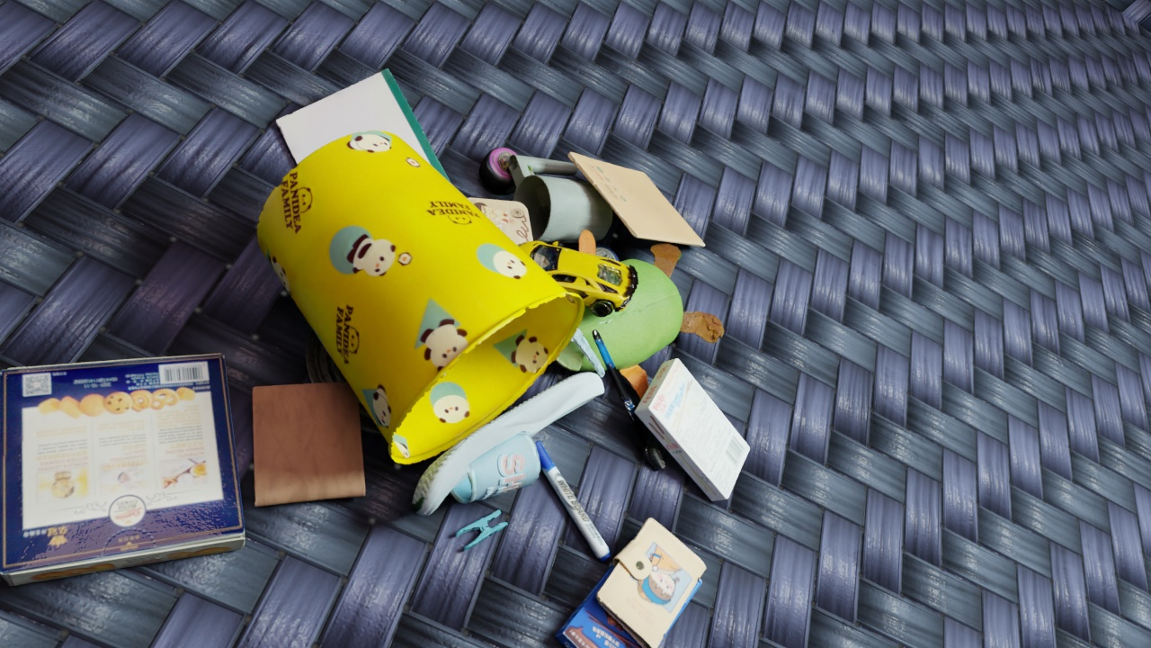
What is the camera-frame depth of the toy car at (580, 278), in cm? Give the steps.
Edges: (522, 248), (638, 281)
True size across the view: about 13.5 cm
Size in pixels = sqrt((638 - 522)^2 + (281 - 248)^2) = 121 px
Focal length: about 830 px
Distance = focal length * true size / size in pixels = 830 * 13.5 / 121 = 92.6 cm
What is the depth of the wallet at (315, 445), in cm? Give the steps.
Edges: (308, 383), (308, 501)
True size across the view: about 11.4 cm
Size in pixels = 501 - 383 = 118 px
Distance = focal length * true size / size in pixels = 830 * 11.4 / 118 = 80.2 cm
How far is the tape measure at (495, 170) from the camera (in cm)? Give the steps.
Edges: (498, 147), (498, 194)
True size across the view: about 6.1 cm
Size in pixels = 194 - 147 = 47 px
Distance = focal length * true size / size in pixels = 830 * 6.1 / 47 = 107.7 cm
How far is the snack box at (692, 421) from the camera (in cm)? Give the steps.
Edges: (652, 379), (735, 482)
True size across the view: about 15.5 cm
Size in pixels = sqrt((735 - 652)^2 + (482 - 379)^2) = 132 px
Distance = focal length * true size / size in pixels = 830 * 15.5 / 132 = 97.5 cm
